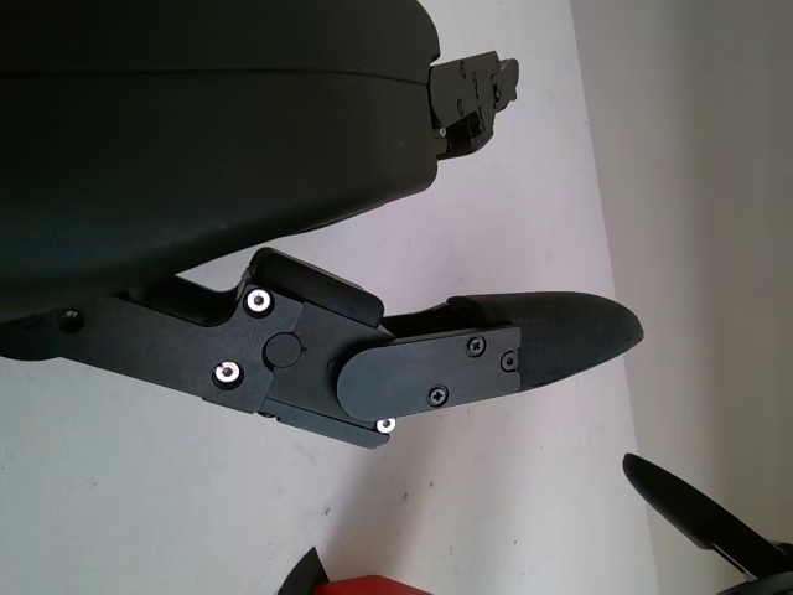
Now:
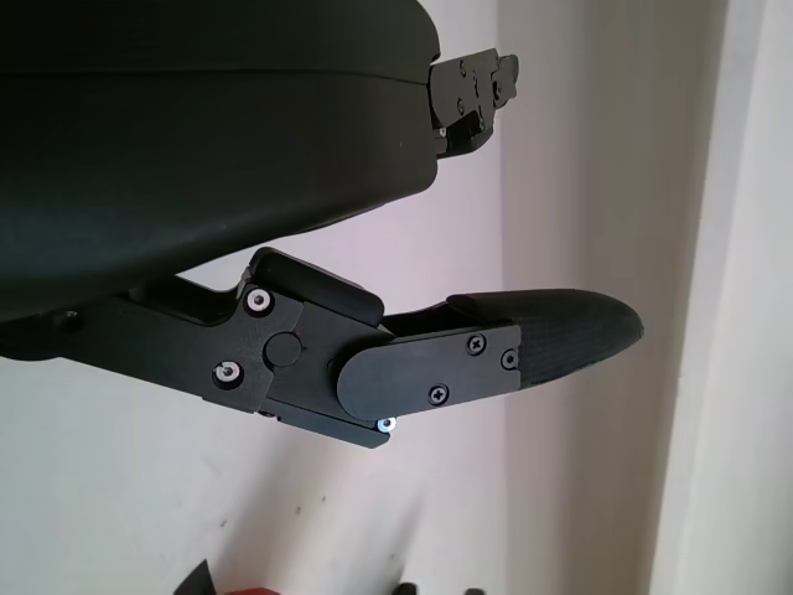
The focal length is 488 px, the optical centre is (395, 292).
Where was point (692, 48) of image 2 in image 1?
out of view
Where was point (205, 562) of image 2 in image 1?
[313, 549]
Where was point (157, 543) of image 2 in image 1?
[262, 531]
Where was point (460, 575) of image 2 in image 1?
[599, 563]
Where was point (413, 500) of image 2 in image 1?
[532, 482]
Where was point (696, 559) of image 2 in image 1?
out of view
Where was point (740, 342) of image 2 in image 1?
out of view
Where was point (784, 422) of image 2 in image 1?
out of view
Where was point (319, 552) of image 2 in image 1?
[433, 539]
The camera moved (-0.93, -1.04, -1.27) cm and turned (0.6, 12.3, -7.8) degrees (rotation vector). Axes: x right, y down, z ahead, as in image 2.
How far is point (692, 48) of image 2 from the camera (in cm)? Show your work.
Same point in image 1: out of view, so can't triangulate
Depth ≈ 39.7 cm
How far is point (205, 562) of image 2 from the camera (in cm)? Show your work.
Same point in image 1: (313, 549)
Lens distortion: small
With the camera's turn undone = (313, 549) rotated by (-0.6, -12.3, 7.8) degrees = (161, 552)
Disparity in x = 161 − 205 = -44 px
Pixels from centre = 161 − 395 = -234 px
Depth = (focal length × move right − pixels from centre × move ahead) / disparity = (488 × (-0.93) − (-234) × (-1.27)) / (-44) = (-453.84 − 297.18) / (-44) = -751.02 / (-44) = 17.1 cm
